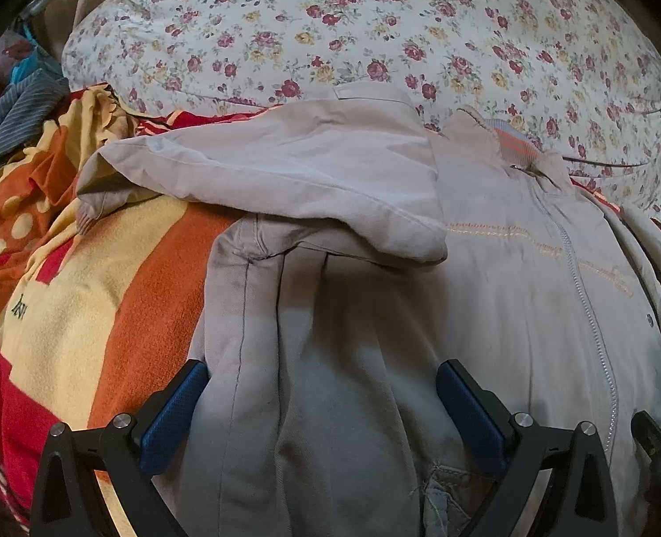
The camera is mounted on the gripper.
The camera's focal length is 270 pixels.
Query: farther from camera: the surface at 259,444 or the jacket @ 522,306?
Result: the jacket @ 522,306
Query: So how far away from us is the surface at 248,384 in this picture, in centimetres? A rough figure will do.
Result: 8 centimetres
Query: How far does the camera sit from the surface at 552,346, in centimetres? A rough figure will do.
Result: 10 centimetres
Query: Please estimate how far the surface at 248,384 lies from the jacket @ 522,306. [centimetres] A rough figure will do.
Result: 14 centimetres
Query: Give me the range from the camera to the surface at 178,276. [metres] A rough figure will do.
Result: 0.13 metres
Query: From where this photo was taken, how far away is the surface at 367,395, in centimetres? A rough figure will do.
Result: 9 centimetres
